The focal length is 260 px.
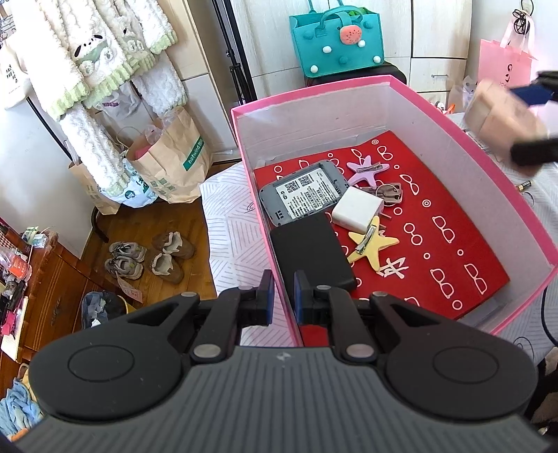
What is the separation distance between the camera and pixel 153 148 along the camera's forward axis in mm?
860

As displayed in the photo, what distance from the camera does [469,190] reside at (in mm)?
204

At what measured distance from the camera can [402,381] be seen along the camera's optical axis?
46mm

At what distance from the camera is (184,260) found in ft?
3.567

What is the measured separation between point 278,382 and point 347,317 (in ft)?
0.116

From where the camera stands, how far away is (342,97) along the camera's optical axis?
286 millimetres

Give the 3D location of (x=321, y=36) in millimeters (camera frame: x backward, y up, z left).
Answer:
(-663, 569, -124)

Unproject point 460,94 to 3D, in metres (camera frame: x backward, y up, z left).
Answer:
(-0.964, 0.620, -0.896)

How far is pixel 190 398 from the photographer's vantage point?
0.043 meters

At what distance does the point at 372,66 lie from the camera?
0.773m

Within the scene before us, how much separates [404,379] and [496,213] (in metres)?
0.212

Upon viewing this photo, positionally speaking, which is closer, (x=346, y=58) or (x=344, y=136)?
(x=344, y=136)

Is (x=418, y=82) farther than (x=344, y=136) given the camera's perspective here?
Yes

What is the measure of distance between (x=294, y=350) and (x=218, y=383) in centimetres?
2.2

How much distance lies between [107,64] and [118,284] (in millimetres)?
924

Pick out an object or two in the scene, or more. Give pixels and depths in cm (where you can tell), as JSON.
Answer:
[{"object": "purple star clip", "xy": [364, 169], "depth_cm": 29.8}, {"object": "QR label", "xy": [303, 194], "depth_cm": 29.5}, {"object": "teal felt bag", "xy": [336, 41], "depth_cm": 68.2}, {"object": "pink gift bag", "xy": [502, 66]}, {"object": "black slab", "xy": [310, 254], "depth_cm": 24.2}, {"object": "yellow star clip", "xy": [371, 245], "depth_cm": 23.5}]

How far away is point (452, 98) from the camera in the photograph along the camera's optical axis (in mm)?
1023

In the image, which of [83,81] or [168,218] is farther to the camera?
[168,218]
